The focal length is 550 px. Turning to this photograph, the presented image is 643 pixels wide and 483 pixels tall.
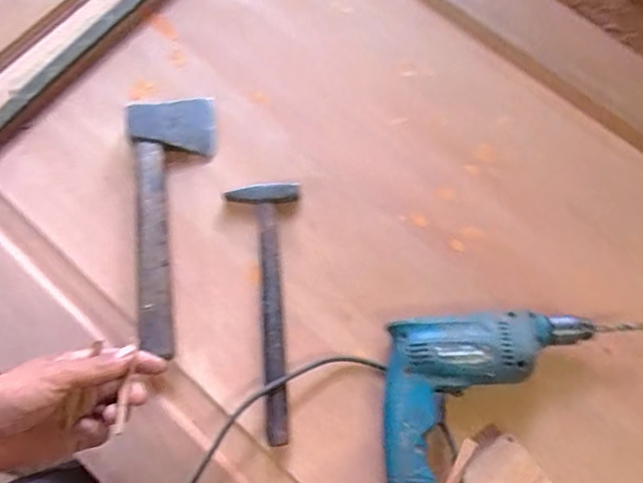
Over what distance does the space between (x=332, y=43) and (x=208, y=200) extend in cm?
27.6

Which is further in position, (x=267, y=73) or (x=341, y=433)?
(x=267, y=73)

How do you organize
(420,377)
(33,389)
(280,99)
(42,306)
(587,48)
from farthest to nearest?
(587,48), (280,99), (42,306), (420,377), (33,389)

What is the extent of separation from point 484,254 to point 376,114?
0.726 feet

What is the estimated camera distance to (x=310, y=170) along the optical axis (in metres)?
0.683

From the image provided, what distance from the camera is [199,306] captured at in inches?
25.09

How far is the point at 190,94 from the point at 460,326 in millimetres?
433

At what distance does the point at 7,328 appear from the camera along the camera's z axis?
2.117ft

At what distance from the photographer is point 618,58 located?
0.799 m

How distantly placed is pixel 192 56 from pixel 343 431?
50.5cm

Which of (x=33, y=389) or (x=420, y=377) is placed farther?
(x=420, y=377)

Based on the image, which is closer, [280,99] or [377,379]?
[377,379]

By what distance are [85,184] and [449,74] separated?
1.582 feet

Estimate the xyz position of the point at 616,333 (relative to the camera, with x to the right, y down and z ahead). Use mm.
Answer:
(320, 99, 600)

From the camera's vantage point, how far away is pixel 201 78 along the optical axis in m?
0.713

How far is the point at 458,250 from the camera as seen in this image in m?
0.660

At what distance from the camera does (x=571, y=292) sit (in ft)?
2.069

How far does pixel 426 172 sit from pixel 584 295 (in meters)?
0.230

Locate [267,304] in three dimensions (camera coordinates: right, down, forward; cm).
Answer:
(-6.0, 7.0, 61.8)

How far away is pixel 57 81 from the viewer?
2.325 feet

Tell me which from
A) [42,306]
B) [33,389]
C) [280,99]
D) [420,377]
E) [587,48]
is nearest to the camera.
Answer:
[33,389]

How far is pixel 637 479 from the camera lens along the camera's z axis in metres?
0.579

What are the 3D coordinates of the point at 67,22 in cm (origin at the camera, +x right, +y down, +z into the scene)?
(-34.2, -29.5, 74.5)
